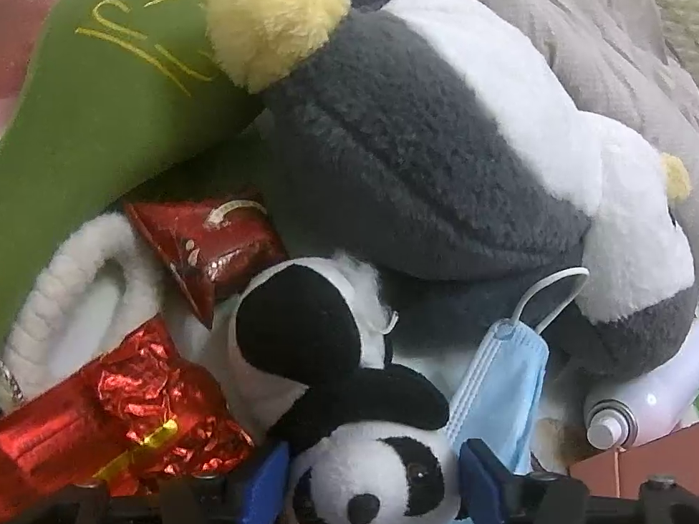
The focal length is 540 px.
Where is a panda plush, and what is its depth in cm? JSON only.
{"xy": [370, 497], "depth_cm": 13.2}
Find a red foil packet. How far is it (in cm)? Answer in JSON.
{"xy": [215, 245], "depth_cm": 17.0}
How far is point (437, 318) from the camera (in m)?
0.231
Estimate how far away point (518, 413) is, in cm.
20.0
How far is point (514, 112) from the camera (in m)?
0.186
